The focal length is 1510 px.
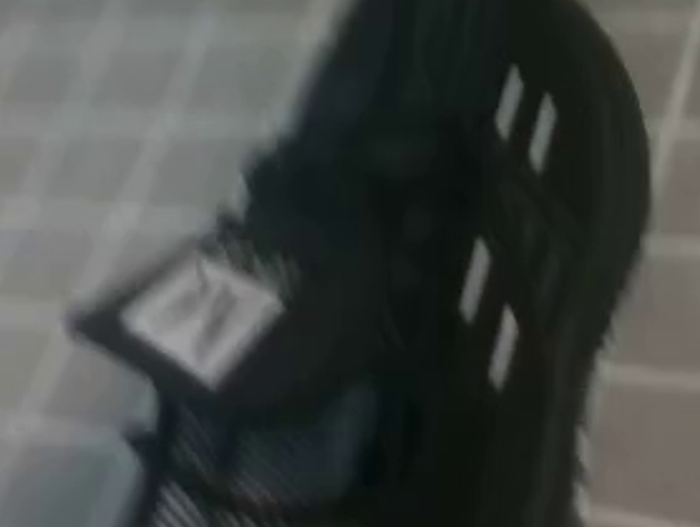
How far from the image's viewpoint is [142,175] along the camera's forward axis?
524 mm

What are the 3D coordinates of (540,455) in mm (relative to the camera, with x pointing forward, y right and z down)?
(358, 45, 45)

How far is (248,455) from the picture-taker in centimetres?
34.8

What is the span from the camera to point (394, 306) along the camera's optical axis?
36.0cm

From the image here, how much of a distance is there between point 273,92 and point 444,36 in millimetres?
107

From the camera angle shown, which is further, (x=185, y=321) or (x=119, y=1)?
(x=119, y=1)

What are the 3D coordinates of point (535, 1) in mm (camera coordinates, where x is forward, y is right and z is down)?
(426, 53, -75)

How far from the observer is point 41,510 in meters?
0.470

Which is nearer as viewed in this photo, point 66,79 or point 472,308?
point 472,308

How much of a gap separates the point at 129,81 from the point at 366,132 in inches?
7.11

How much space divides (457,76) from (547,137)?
0.031 m

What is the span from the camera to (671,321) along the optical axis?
39.3 cm

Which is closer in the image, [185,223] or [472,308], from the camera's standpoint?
[472,308]

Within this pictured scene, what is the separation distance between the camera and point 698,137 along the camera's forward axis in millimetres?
417

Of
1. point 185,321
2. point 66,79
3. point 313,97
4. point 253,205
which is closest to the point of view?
point 185,321

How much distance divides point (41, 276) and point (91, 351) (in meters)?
0.044

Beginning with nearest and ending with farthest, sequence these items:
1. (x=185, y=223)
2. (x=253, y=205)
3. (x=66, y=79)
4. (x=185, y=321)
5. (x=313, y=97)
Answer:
(x=185, y=321) < (x=253, y=205) < (x=313, y=97) < (x=185, y=223) < (x=66, y=79)

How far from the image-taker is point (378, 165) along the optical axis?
38.2cm

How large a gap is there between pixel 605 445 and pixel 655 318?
37 mm

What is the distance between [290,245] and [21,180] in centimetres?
22.0

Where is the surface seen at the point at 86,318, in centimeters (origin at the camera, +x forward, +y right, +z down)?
(35.1, -5.9, 1.2)

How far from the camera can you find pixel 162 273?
1.171 feet

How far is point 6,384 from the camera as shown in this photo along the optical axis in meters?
0.504
